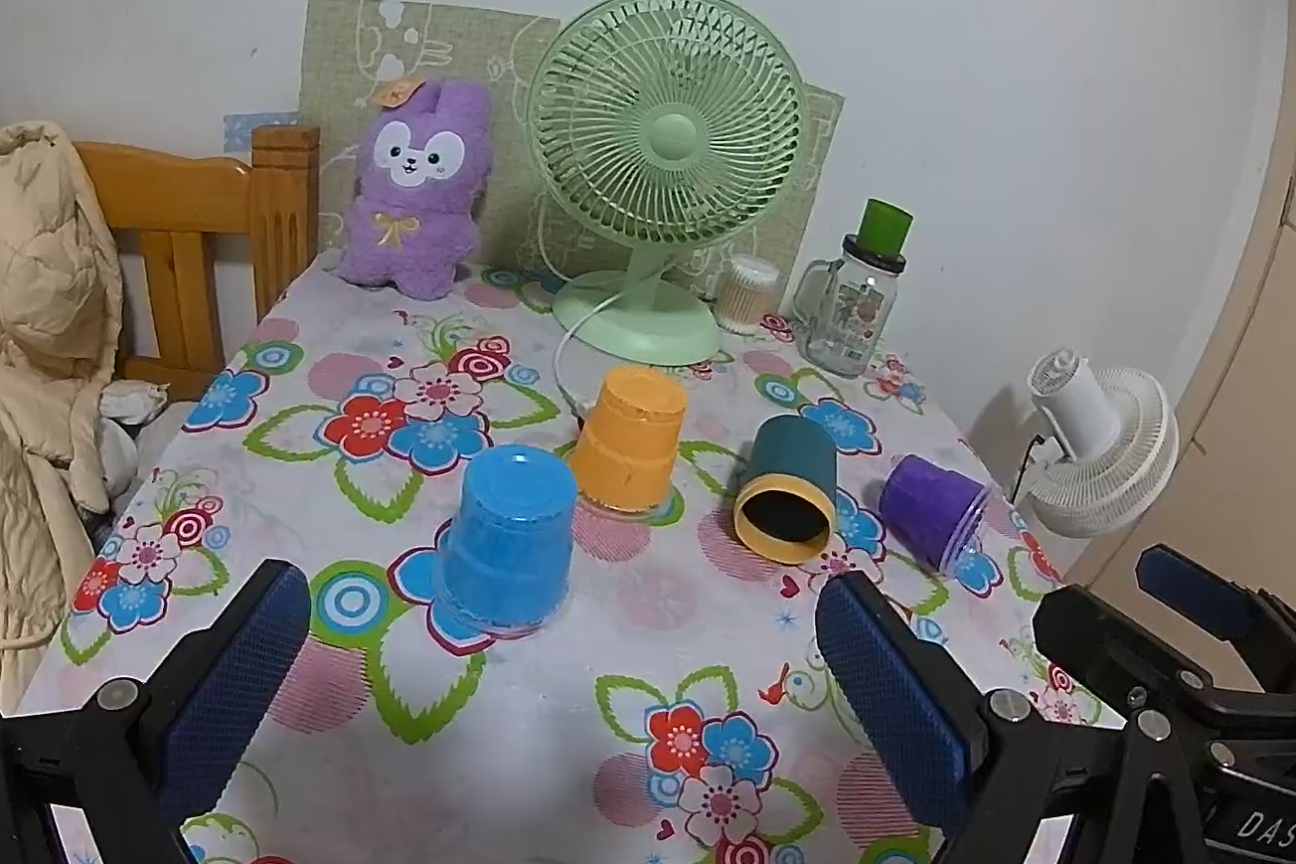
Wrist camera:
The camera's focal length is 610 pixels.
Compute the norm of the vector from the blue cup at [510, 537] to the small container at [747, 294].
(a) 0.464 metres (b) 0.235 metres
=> a
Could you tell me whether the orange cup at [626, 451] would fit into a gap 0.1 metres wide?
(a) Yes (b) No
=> a
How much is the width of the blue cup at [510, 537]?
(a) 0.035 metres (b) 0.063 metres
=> b
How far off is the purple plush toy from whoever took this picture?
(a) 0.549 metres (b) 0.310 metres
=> a
